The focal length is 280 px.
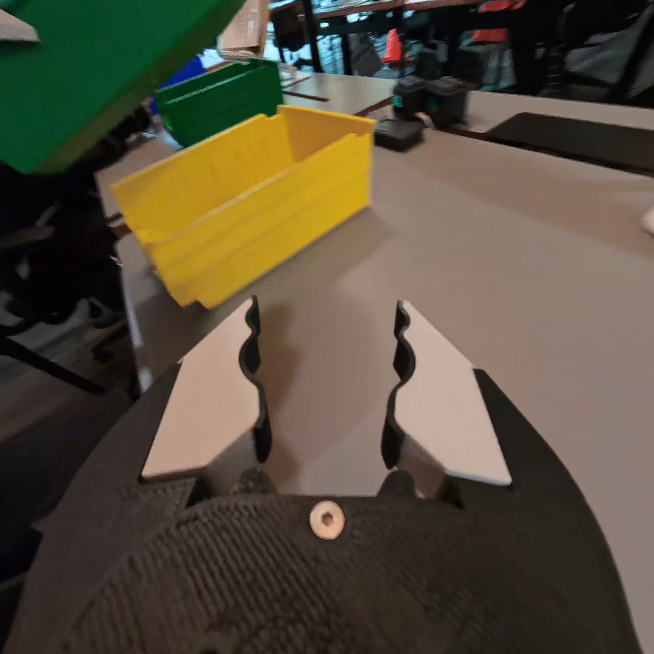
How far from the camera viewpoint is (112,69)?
0.620 feet

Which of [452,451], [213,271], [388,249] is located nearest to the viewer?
[452,451]

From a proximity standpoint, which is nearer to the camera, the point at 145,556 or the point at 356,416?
the point at 145,556

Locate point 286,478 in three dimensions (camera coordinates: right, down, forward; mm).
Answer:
(-30, 112, 212)

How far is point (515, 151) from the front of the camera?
1.365 ft

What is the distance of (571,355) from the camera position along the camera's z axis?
0.224 meters

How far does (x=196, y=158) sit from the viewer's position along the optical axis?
407mm

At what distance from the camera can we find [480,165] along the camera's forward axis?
0.412m

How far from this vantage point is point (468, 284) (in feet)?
0.942

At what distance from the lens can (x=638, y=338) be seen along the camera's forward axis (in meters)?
0.220

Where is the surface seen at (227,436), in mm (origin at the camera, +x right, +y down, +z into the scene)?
(-24, 26, 68)

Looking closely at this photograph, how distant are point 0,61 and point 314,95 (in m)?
0.808

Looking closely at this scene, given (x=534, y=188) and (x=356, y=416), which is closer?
(x=356, y=416)

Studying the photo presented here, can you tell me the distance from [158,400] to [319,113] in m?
0.437

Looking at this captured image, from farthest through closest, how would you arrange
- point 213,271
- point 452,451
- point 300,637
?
point 213,271 > point 452,451 > point 300,637

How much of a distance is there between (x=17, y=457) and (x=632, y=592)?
0.418m

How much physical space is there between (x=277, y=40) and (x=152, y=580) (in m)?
4.650

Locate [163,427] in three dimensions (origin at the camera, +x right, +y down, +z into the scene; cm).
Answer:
(-4.1, 2.5, 7.1)

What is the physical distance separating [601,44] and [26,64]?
3990 millimetres

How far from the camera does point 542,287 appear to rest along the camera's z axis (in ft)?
0.874

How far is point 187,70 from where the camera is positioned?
0.922m

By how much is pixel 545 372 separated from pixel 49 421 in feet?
1.366

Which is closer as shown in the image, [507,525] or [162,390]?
[507,525]
